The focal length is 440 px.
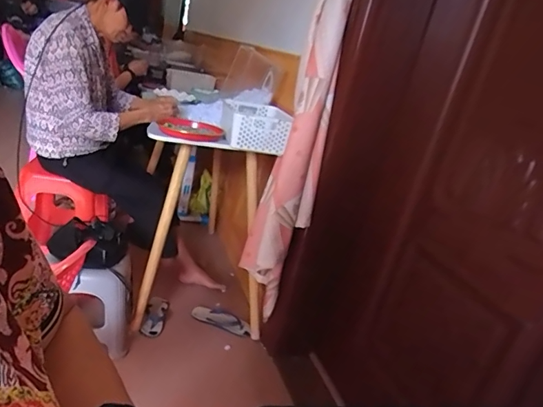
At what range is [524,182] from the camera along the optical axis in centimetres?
93.9

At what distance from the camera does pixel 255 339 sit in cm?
167.6

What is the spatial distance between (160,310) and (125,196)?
46.6 cm

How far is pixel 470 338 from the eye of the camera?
39.80 inches

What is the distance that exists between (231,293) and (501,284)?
1207mm

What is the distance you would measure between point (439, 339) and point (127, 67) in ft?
6.697

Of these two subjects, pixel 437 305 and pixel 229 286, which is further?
pixel 229 286

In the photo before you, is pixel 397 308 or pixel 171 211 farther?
pixel 171 211

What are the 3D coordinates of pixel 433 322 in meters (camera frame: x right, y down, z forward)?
(0.381, 0.290, 1.119)

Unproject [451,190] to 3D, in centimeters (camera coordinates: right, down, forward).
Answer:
(41.1, -2.8, 110.3)

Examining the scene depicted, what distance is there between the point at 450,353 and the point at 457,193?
36.6 cm

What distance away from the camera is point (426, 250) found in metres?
1.162

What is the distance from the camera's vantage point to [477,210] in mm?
1024

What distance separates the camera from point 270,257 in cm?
136.9

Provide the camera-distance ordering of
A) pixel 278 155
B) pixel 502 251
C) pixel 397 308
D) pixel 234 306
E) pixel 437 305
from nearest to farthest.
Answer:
pixel 502 251 → pixel 437 305 → pixel 397 308 → pixel 278 155 → pixel 234 306

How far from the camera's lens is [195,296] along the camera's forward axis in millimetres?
1790

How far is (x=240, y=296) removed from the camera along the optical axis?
1.927 meters

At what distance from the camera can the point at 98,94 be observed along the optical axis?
148.5cm

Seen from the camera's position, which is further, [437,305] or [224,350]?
[224,350]

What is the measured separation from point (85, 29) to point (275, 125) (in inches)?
27.50

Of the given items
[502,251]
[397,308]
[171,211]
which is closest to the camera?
[502,251]

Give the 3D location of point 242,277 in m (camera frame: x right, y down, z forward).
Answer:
(-0.163, 0.397, 2.329)

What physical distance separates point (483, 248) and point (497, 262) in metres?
0.045
